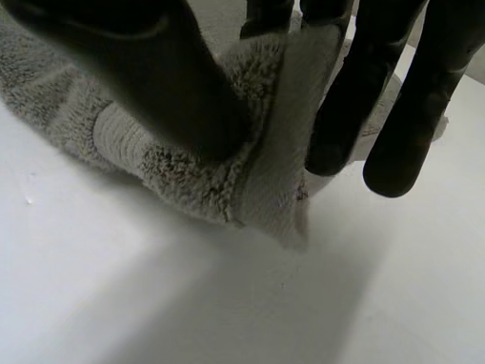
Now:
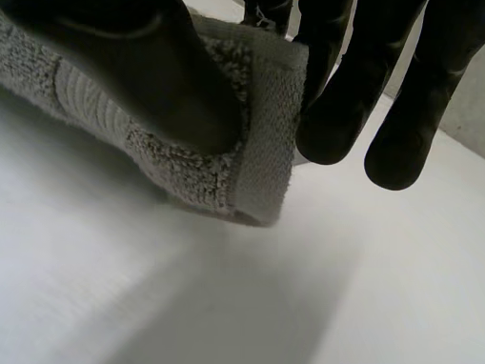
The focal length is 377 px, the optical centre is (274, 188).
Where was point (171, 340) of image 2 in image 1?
[343, 354]
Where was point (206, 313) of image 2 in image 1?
[367, 322]
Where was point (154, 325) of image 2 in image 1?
[322, 337]
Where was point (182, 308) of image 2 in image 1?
[343, 317]
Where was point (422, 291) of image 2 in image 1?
out of view
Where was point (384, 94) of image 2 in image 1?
[469, 77]
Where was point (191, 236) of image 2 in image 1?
[331, 238]
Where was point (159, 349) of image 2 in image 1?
out of view
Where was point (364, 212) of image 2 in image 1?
out of view
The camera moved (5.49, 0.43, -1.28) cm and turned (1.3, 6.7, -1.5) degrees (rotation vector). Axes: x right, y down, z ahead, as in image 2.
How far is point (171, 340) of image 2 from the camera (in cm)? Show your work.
In image 1: (343, 354)
Lens distortion: small
With the camera's turn undone = (343, 354) rotated by (-1.3, -6.7, 1.5) degrees = (294, 363)
Shift in x = 294 − 171 = 123 px
Pixels from centre = 294 − 274 = 20 px
Depth = (focal length × move right − pixels from centre × move ahead) ÷ shift = (377 × 5.49 − 20 × (-1.28)) ÷ 123 = (2069.73 − (-25.6)) ÷ 123 = 2095.33 ÷ 123 = 17.0 cm
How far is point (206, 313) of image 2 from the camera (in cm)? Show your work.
In image 1: (367, 322)
Lens distortion: small
With the camera's turn undone = (367, 322) rotated by (-1.3, -6.7, 1.5) degrees = (318, 331)
Shift in x = 318 − 206 = 112 px
Pixels from centre = 318 − 274 = 44 px
Depth = (focal length × move right − pixels from centre × move ahead) ÷ shift = (377 × 5.49 − 44 × (-1.28)) ÷ 112 = (2069.73 − (-56.32)) ÷ 112 = 2126.05 ÷ 112 = 19.0 cm
